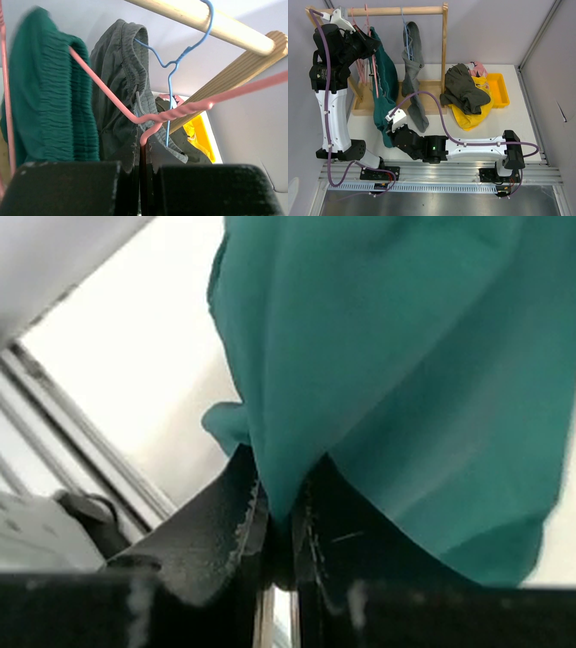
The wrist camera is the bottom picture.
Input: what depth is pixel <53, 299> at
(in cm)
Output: Approximately 57.0 cm.
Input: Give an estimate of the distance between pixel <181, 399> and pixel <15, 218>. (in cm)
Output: About 19.5 cm, straight-line.
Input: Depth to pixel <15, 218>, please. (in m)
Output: Maybe 0.514 m.
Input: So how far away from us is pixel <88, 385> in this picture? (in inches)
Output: It's 20.2 in away.
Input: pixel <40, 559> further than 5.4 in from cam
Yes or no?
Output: yes
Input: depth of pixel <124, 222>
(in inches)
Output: 22.7 in, roughly.
